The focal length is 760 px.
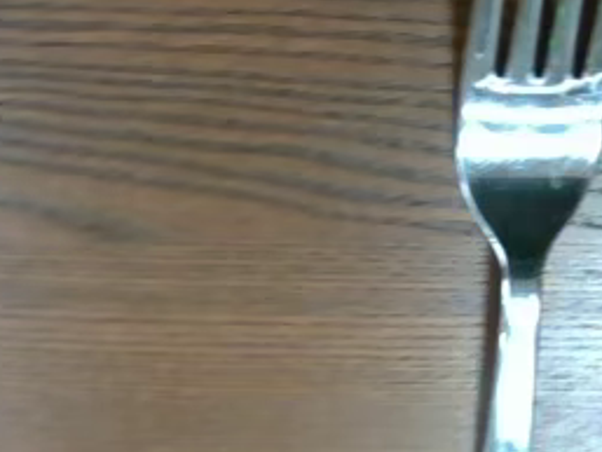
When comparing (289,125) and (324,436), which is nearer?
(289,125)

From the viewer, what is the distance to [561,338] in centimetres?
16.0

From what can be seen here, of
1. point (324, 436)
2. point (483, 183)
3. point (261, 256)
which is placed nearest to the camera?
point (483, 183)

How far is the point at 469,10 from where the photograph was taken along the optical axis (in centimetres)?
12.5

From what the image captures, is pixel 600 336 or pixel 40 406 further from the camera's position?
pixel 40 406

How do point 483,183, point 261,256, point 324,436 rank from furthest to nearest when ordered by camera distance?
point 324,436
point 261,256
point 483,183

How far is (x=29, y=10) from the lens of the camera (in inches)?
5.51

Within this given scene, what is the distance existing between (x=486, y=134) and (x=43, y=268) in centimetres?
9.7

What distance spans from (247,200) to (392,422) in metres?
0.067

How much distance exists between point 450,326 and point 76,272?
0.080 m

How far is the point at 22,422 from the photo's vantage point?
20.0 centimetres

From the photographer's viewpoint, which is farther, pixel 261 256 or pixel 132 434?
pixel 132 434

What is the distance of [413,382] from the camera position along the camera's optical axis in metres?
0.173

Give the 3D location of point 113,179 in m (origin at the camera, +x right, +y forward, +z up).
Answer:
(-0.035, 0.156, 0.009)

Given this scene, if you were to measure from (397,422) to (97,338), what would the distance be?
0.071m

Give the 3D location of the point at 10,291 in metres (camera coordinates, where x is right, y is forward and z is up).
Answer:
(-0.061, 0.177, -0.014)

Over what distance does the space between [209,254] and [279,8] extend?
0.180 ft

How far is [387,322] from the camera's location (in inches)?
6.48

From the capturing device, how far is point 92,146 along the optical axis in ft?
0.501

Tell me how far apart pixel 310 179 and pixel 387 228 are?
1.8 centimetres

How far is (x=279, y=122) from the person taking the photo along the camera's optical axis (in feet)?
0.469

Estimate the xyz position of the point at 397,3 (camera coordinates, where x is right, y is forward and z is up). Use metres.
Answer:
(0.016, 0.127, 0.037)

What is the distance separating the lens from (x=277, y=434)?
0.622 ft
